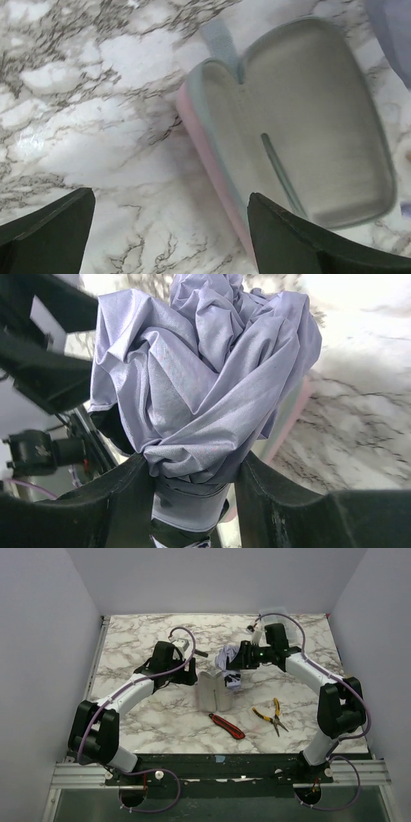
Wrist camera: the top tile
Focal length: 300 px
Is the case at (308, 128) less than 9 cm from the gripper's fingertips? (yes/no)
No
